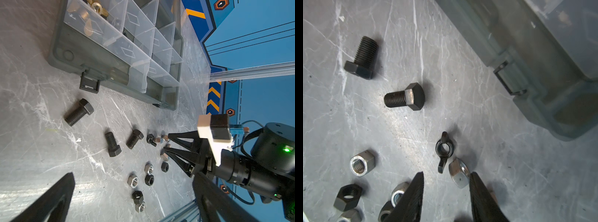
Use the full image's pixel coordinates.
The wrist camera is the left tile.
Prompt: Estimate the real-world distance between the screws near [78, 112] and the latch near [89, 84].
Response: 0.042m

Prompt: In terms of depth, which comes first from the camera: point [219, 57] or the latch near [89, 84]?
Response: the latch near [89, 84]

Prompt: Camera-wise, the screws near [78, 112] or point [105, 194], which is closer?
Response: the screws near [78, 112]

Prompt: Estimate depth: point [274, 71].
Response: 0.698m

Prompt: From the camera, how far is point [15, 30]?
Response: 0.127m

